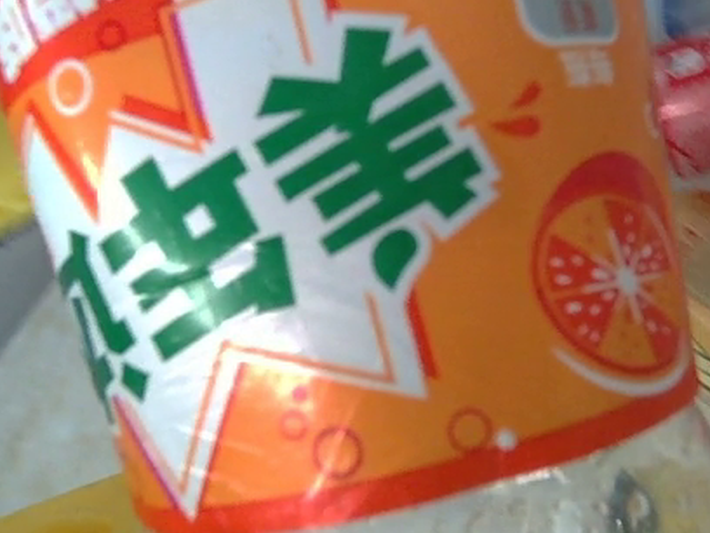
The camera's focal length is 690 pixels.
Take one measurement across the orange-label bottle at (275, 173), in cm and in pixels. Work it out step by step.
Physical span ≈ 5.6 cm
Endpoints: (39, 213), (650, 110)
Span in pixels = √((650 − 39)² + (213 − 110)²) = 620 px
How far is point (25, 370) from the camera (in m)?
0.557
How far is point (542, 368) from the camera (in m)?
0.056
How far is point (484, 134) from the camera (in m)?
0.055
